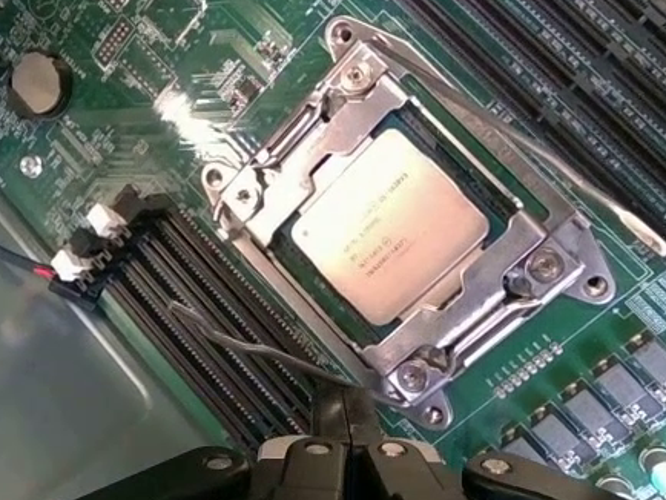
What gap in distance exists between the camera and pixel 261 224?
0.573 feet

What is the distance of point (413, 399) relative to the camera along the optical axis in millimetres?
170

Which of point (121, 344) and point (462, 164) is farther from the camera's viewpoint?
point (121, 344)

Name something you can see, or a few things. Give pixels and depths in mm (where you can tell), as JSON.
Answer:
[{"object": "white plug", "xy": [74, 264], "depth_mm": 180}, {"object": "cpu", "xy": [390, 226], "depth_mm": 163}, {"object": "round silver coin battery", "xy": [36, 82], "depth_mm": 190}, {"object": "slim metal lever", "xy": [579, 184], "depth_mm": 155}, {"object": "green motherboard", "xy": [189, 37], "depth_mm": 179}, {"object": "thin grey wire", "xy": [237, 344]}]

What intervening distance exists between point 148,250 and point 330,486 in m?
0.115

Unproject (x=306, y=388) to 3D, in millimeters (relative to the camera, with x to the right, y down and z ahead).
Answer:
(-8, 42, 183)

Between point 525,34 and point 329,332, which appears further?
point 329,332

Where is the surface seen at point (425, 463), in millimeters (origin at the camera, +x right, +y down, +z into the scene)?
(16, 38, 108)

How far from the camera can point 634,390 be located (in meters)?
0.152

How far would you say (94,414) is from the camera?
0.171 metres

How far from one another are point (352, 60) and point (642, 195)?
0.080 m

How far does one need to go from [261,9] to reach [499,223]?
0.295 ft

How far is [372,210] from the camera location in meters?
0.164

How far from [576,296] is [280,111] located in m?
0.095

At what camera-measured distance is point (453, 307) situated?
0.531 ft

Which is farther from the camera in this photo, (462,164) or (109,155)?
(109,155)

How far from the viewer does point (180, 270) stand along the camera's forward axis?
186 mm

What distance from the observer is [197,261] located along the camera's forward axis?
18.6 cm
